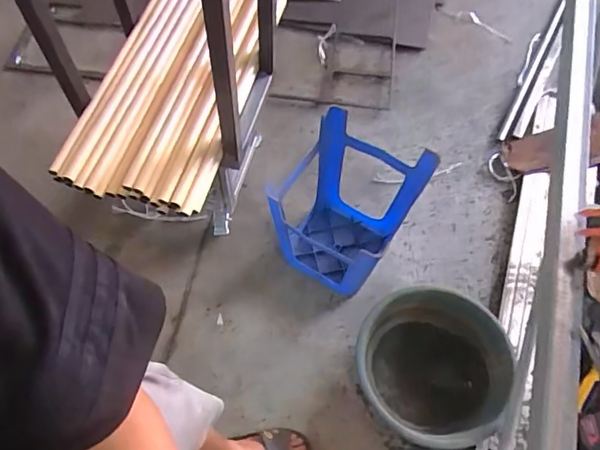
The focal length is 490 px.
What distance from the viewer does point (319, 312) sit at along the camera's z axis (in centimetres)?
149.5

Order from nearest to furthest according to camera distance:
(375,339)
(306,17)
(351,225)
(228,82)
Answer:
1. (228,82)
2. (375,339)
3. (351,225)
4. (306,17)

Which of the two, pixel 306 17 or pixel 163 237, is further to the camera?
pixel 306 17

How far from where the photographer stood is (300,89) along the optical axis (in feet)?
6.787

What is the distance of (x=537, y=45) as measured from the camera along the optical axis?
2.219m

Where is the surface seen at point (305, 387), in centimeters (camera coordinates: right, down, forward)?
(1.6, 47.0, 142.5)

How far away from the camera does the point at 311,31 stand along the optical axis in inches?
89.06

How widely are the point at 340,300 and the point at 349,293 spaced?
0.127 ft

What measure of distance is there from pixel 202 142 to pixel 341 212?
54.5 cm

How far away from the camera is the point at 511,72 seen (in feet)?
7.369

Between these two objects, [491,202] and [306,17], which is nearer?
[491,202]

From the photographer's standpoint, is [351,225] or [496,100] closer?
[351,225]

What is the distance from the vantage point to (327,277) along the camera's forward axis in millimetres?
1534

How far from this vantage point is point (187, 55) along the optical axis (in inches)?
52.69

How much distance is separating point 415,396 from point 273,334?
0.445m

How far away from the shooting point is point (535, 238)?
1.662m

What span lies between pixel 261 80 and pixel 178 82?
0.835 feet

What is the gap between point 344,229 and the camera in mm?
1651

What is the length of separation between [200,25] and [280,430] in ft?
3.508

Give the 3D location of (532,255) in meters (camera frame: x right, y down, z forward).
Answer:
(0.735, 0.096, 1.601)

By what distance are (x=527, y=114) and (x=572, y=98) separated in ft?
2.652

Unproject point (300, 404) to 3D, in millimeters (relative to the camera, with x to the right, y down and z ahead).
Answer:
(-1, 517, 1414)

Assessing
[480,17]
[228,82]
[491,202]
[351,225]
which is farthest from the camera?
[480,17]
